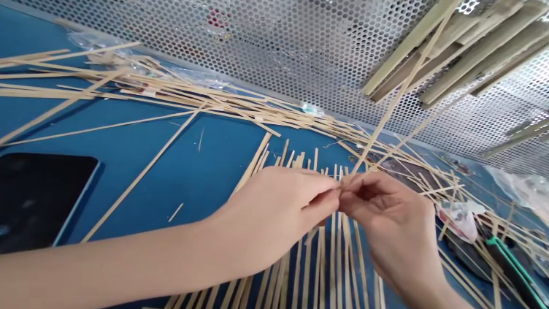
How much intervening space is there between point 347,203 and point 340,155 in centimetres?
26.7

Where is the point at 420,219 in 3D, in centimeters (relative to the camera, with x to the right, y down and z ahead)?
(10.9, 6.3, 17.0)

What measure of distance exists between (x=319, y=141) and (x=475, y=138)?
0.491m

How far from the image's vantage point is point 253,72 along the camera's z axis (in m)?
0.487

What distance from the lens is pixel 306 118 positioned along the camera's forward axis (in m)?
0.496

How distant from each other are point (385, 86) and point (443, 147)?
0.346 meters

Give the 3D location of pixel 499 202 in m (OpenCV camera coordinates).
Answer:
(0.557, 0.158, 0.545)

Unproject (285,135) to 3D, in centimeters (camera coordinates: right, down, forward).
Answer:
(2.3, -4.7, 42.5)

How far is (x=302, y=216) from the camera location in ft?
0.486

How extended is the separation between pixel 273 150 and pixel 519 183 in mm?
880

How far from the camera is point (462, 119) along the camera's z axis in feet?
1.764

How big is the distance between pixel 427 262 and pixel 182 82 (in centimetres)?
46.9

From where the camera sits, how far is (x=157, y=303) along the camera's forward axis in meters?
0.197

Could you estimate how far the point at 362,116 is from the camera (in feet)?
1.837

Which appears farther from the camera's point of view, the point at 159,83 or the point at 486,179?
the point at 486,179

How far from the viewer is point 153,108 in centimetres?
36.2

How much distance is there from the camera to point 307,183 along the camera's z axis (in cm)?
14.8

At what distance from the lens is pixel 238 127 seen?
39.3cm

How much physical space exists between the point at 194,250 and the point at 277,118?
357 millimetres
